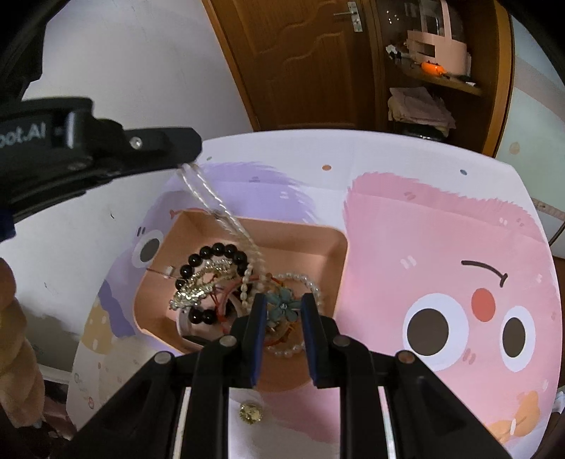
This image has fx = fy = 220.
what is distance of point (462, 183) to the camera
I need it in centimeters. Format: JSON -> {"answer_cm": 21.1}
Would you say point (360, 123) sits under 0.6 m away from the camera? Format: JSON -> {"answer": false}
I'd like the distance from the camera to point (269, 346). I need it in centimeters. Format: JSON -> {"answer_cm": 16.0}
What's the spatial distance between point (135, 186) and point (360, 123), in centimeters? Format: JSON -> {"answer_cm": 127.8}
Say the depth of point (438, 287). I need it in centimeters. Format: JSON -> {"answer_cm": 15.7}
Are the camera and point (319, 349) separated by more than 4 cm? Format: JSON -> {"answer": true}
